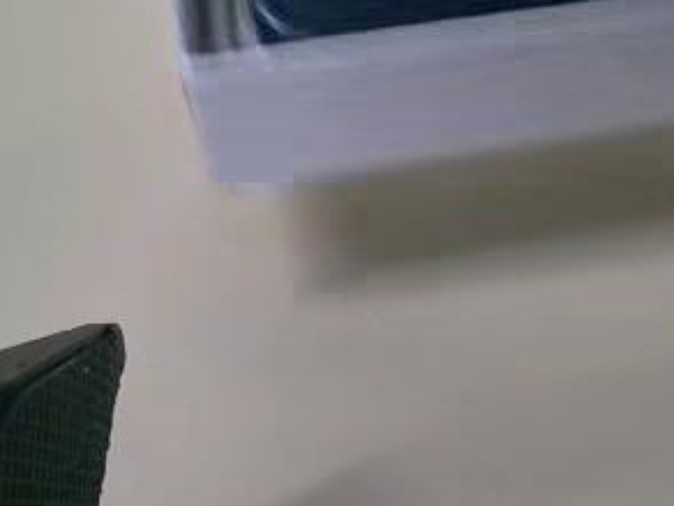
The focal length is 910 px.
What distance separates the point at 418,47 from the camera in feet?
0.371

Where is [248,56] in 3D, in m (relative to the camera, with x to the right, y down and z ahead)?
(-0.011, -0.024, 0.115)

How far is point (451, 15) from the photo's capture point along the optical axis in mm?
117

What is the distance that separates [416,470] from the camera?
0.129 m

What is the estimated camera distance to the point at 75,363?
0.087 meters

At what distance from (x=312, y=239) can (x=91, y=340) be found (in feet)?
0.195

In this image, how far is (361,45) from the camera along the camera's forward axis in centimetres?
11.4

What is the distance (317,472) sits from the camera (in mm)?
130

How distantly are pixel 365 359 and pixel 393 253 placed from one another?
0.060 ft

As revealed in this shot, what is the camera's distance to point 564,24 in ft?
0.367

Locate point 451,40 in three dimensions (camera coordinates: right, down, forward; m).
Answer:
(0.014, -0.026, 0.113)

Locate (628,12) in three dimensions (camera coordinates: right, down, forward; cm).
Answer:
(3.6, -2.9, 11.2)

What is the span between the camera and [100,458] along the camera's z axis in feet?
0.304

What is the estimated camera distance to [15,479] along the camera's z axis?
72 mm
